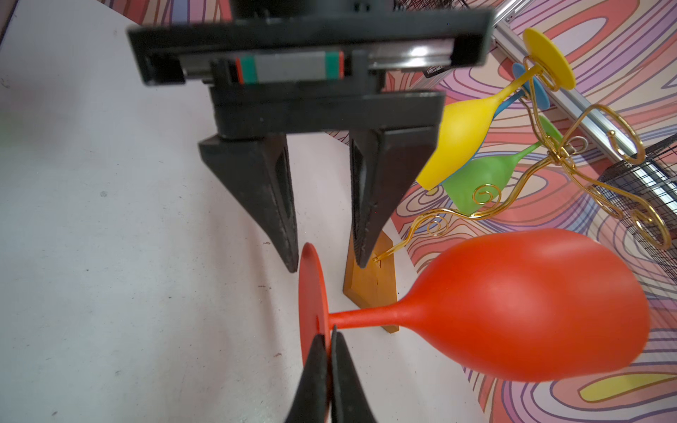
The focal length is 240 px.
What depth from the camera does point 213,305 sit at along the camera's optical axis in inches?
8.90

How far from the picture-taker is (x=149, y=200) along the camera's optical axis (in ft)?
0.762

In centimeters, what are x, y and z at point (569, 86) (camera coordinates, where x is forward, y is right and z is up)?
(23.3, 24.2, 11.5)

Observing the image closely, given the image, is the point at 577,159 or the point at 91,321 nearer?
the point at 91,321

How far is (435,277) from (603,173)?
62.2 centimetres

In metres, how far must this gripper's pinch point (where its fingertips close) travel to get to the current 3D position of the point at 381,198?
0.060

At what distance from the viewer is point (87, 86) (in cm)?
24.5

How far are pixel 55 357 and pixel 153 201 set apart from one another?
0.129 metres

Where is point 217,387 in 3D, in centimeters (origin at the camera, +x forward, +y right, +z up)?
(19.6, -8.9, -13.7)

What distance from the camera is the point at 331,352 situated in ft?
0.274

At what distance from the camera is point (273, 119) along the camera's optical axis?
0.229 feet

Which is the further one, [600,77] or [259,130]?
[600,77]

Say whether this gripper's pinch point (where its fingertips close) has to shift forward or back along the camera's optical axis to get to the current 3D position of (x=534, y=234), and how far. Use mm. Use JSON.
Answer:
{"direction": "forward", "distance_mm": 38}

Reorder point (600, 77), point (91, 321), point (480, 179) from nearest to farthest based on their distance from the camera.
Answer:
point (91, 321) < point (480, 179) < point (600, 77)

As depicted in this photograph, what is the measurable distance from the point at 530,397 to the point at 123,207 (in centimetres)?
77.4

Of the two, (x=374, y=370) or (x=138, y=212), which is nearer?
(x=138, y=212)

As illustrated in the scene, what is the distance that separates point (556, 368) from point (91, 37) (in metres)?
0.492

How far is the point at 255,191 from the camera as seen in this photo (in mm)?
86

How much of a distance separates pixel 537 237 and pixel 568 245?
0.042ft

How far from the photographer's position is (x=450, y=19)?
6.0cm

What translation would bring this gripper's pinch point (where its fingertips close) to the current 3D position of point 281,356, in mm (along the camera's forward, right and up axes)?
(155, -44, -93)

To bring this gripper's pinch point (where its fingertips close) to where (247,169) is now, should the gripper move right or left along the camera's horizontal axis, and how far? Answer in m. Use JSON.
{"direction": "left", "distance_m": 0.025}

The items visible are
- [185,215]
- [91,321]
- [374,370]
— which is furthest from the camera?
[374,370]

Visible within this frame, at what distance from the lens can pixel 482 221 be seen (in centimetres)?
60.1

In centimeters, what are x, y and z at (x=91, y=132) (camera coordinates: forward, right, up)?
(22.6, -22.2, 7.1)

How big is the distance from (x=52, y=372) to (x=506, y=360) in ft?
0.830

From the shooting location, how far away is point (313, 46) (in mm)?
62
